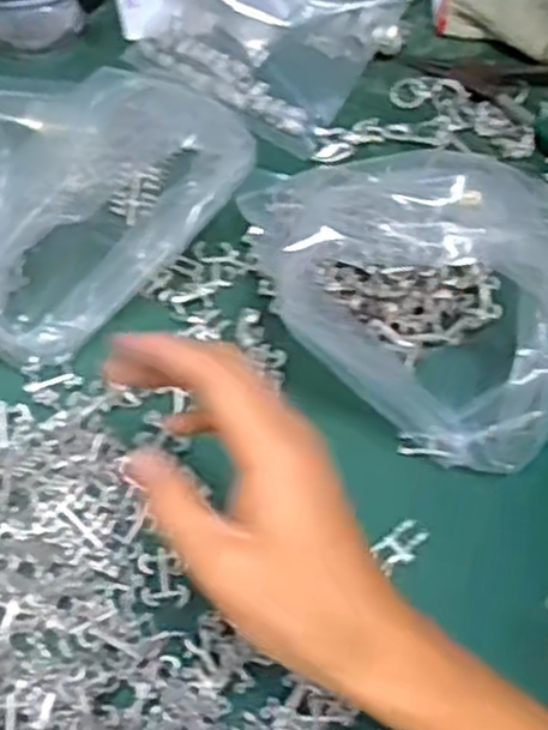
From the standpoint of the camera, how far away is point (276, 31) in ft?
1.930

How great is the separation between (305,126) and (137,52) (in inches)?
5.02

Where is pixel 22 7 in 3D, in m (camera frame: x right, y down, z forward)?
(-0.167, -0.237, 0.594)

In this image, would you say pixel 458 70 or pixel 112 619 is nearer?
pixel 112 619

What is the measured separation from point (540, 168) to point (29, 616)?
393mm

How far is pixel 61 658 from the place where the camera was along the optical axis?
1.294ft

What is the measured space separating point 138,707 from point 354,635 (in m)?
0.140

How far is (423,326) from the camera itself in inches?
18.92

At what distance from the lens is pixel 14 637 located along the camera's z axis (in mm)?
397

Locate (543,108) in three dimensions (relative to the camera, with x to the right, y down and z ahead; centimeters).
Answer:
(17.4, -16.5, 58.0)

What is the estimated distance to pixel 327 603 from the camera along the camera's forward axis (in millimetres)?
284

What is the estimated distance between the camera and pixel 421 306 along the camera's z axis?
0.487m

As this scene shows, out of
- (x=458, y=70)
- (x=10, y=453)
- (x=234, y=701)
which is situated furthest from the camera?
(x=458, y=70)

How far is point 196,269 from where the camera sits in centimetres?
50.6

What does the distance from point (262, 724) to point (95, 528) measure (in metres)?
0.114

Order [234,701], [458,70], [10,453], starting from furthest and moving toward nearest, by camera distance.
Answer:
1. [458,70]
2. [10,453]
3. [234,701]

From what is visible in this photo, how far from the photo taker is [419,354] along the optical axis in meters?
0.476

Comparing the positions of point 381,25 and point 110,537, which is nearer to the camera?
point 110,537

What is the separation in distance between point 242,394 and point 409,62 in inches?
14.92

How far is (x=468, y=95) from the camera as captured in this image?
57.5 cm

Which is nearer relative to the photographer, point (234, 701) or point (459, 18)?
point (234, 701)

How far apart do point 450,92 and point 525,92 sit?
0.169ft

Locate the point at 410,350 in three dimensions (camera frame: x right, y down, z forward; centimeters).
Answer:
(7.1, -0.8, 47.3)
